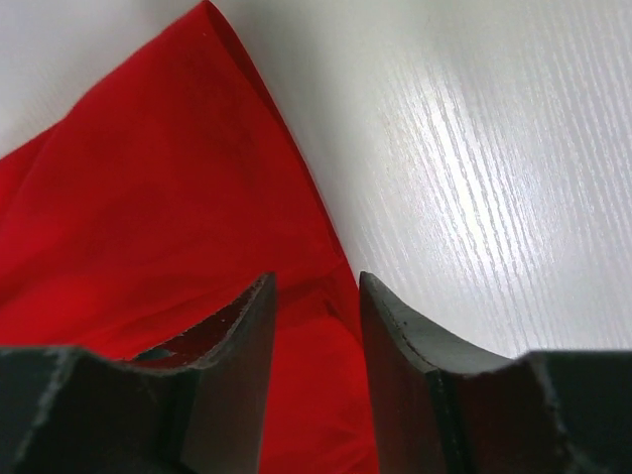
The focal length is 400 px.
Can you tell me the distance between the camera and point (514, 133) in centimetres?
15.9

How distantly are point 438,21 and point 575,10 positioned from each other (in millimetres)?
49

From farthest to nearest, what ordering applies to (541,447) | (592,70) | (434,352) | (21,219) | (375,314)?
(21,219) → (592,70) → (375,314) → (434,352) → (541,447)

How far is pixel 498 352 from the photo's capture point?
18.9 cm

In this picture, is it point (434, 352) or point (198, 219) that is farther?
point (198, 219)

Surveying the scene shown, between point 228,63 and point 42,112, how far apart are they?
0.09 metres

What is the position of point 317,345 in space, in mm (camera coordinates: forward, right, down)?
(192, 1, 53)

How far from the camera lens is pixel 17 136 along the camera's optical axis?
18.2 centimetres

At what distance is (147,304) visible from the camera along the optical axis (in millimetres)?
191

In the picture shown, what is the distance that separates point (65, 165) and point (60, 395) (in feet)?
0.59

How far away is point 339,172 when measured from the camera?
172 mm

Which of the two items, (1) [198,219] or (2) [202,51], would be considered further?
(1) [198,219]

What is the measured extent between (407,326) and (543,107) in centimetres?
11.8

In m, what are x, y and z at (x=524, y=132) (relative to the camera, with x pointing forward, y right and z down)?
(0.158, 0.085, -0.042)

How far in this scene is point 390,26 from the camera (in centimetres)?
15.2

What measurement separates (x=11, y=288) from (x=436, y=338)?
21.8 centimetres

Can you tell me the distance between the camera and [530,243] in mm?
172

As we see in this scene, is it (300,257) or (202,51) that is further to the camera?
(300,257)

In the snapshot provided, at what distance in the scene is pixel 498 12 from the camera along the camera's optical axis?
146mm

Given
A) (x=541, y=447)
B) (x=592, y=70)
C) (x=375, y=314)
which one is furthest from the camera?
(x=592, y=70)

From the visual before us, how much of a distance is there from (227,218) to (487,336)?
135mm

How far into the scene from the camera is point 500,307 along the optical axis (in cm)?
18.2

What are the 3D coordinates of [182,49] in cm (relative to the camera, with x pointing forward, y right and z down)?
(15.8, -5.3, -7.5)
